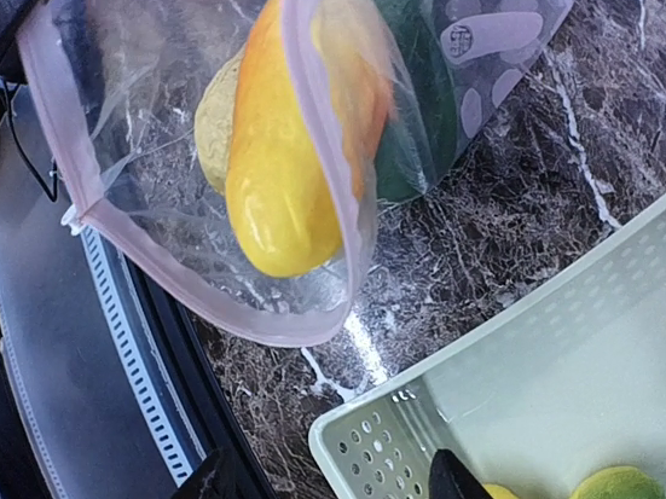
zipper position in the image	(173,278)
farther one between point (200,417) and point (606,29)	point (200,417)
